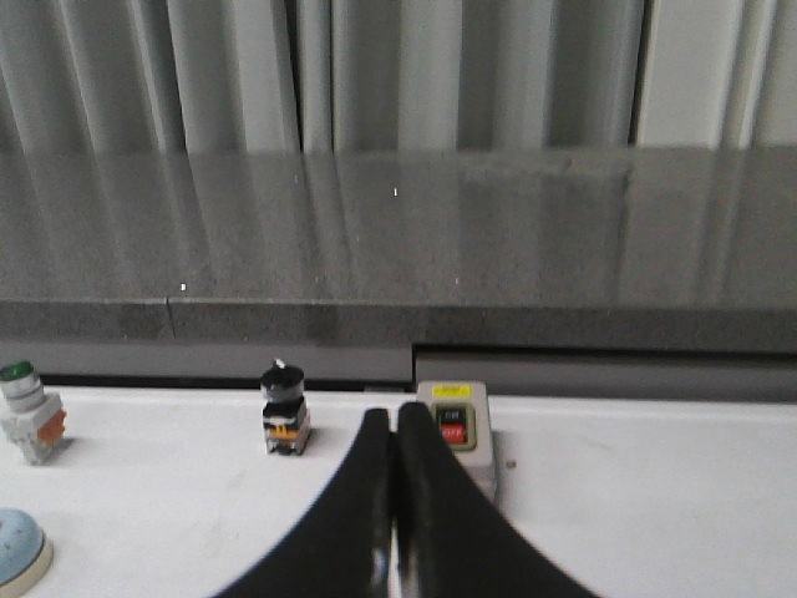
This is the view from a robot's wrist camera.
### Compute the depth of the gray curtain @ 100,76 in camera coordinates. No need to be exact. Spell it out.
one thousand one hundred fifty-eight millimetres

